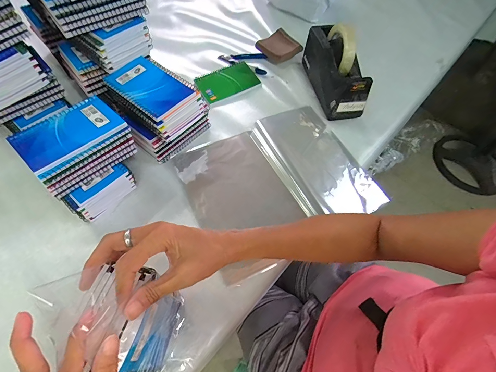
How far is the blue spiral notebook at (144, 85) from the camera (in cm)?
43.5
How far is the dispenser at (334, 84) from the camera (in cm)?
56.8
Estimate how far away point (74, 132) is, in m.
0.367
